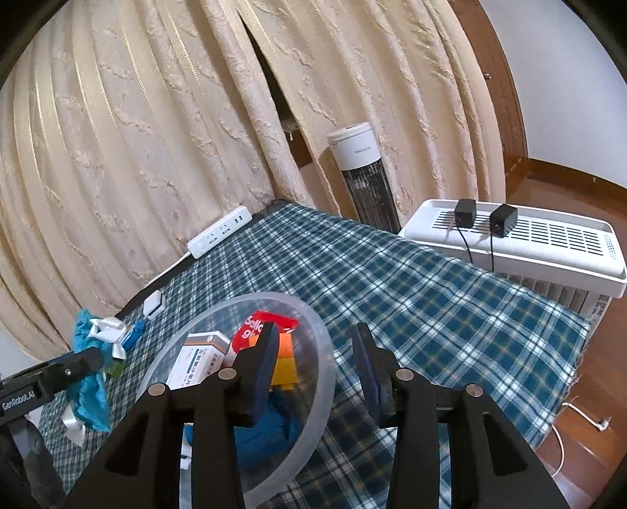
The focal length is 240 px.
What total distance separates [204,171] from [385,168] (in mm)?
472

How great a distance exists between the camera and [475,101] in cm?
67.9

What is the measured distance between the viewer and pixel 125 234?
491 millimetres

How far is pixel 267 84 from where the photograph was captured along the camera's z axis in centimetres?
49.0

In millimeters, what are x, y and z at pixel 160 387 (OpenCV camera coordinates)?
(-55, 44, 66)

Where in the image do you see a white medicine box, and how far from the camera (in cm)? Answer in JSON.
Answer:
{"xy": [200, 360], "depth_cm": 20.4}

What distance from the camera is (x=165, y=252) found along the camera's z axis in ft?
1.882

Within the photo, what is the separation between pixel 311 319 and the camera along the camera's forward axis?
193 millimetres

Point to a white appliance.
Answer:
(521, 239)

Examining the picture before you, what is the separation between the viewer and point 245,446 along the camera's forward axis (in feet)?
0.416

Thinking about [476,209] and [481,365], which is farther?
[476,209]

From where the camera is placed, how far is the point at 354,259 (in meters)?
0.289

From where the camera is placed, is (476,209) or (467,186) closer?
(476,209)

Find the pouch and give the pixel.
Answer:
(92,387)

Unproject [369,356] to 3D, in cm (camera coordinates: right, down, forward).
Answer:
(2.1, 3.4, 8.4)

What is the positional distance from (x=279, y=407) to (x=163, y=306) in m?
0.385

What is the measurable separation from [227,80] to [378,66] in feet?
1.521

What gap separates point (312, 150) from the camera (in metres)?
0.575

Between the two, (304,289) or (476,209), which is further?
(476,209)

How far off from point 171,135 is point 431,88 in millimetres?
861
